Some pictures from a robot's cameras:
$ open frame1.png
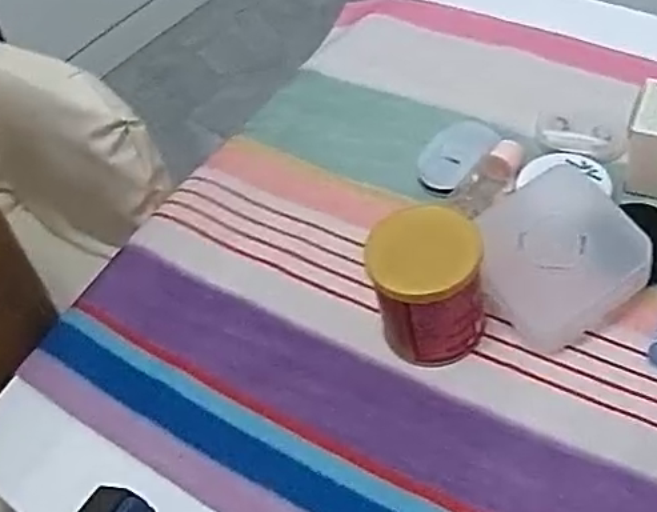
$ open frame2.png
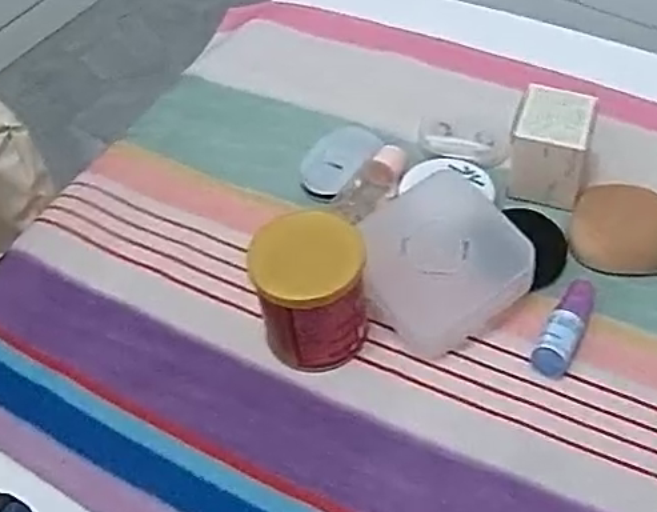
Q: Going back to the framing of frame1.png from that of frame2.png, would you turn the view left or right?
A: left
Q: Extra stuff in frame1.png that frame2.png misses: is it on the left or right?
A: left
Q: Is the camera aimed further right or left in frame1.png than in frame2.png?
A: left
